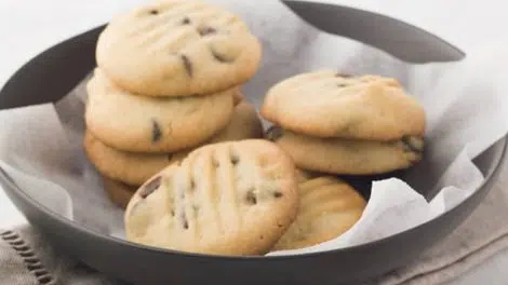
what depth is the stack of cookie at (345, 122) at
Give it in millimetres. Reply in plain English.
From where the picture was taken, the stack of cookie at (345, 122) is about 473 mm away.
